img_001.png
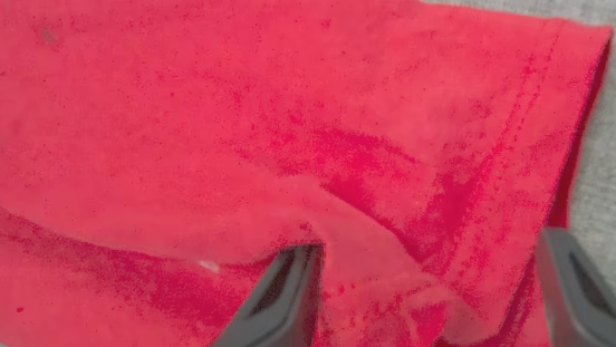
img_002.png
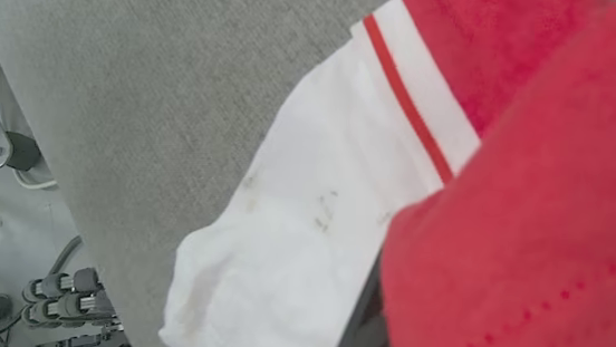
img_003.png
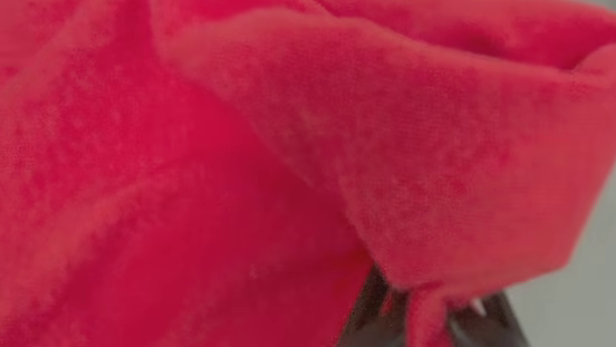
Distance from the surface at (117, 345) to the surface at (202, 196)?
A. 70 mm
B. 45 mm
B
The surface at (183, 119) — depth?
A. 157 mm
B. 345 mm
A
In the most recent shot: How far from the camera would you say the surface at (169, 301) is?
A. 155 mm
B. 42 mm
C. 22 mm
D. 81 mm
A
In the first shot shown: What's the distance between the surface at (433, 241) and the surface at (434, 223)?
5 mm
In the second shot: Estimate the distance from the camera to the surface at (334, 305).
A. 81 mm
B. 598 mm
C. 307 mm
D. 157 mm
D
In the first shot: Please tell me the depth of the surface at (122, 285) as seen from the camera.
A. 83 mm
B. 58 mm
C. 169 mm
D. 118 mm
C
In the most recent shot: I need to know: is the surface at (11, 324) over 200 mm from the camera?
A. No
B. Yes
A
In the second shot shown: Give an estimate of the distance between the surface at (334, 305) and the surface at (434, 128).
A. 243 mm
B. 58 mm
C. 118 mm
B
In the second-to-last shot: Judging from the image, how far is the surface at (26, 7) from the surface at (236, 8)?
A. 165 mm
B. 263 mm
A
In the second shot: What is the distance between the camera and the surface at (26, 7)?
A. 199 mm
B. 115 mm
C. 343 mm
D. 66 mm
C
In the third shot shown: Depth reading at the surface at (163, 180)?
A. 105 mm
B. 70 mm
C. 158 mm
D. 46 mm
C
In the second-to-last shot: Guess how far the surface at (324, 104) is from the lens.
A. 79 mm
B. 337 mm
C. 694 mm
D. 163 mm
D
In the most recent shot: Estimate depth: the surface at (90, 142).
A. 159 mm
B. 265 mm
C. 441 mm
A
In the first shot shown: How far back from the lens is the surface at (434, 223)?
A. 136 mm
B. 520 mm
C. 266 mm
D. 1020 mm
A
